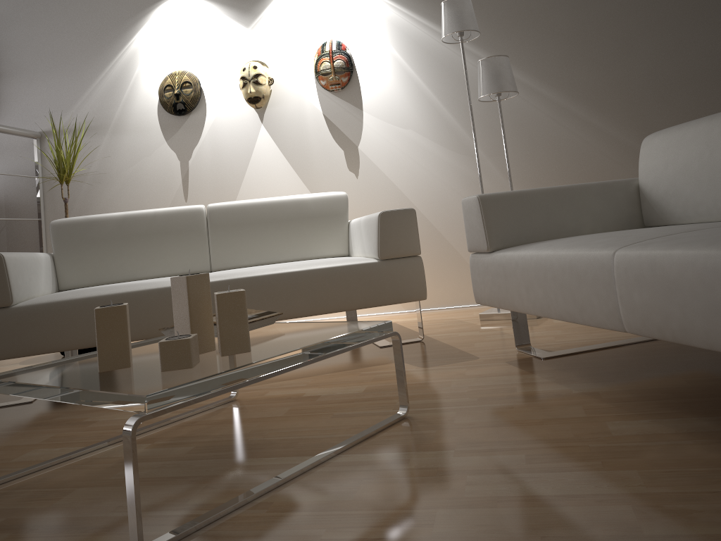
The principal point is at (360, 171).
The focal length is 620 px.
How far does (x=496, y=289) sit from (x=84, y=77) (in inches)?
139

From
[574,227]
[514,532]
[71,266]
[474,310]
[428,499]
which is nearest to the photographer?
[514,532]

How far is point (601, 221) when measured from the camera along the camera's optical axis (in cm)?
219

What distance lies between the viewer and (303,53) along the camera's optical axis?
4.03m

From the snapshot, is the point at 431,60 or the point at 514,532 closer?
the point at 514,532

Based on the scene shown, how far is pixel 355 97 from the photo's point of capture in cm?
393

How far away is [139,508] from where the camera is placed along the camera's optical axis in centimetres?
100

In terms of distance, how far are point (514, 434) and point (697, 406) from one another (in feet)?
1.43

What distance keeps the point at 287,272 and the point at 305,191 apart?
1497 millimetres

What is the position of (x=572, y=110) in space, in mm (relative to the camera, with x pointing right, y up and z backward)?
(1244, 358, -3624)

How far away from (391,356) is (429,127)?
5.68ft

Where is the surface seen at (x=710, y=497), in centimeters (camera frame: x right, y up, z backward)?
(56, -52, -98)

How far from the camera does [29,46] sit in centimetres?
451

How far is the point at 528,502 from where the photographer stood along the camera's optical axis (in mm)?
1036

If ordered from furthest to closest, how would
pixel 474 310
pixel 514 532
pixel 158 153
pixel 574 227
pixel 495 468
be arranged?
pixel 158 153 → pixel 474 310 → pixel 574 227 → pixel 495 468 → pixel 514 532

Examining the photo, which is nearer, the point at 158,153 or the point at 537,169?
the point at 537,169

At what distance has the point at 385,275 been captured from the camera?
2552 millimetres

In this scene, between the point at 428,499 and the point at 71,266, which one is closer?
the point at 428,499

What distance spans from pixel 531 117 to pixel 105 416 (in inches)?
107

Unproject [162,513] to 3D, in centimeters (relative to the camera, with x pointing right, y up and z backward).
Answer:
(-37, -65, -117)

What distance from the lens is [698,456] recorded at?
114 cm

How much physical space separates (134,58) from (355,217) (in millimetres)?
1942

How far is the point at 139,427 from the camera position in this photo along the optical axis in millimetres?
1809
